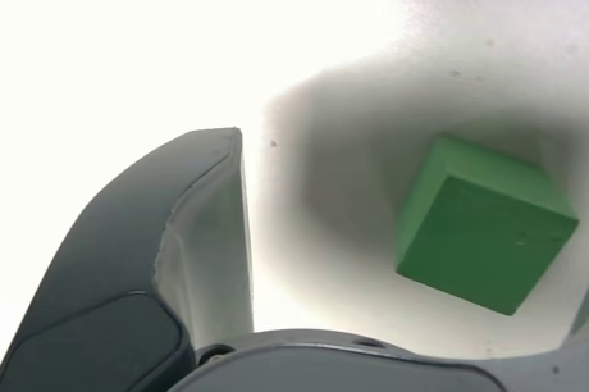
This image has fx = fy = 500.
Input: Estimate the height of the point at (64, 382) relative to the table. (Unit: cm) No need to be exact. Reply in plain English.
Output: It's 15 cm up.
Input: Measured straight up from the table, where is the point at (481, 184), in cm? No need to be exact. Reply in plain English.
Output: It's 4 cm up.
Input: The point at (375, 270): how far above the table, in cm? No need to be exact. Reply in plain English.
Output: It's 0 cm up.
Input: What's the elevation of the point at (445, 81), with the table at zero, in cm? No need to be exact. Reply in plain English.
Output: Its height is 0 cm.
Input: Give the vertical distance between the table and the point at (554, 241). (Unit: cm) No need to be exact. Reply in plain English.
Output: Its height is 4 cm.
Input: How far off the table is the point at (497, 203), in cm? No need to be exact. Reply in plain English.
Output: Its height is 4 cm.
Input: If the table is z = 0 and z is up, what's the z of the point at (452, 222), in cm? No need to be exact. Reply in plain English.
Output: Its height is 4 cm.
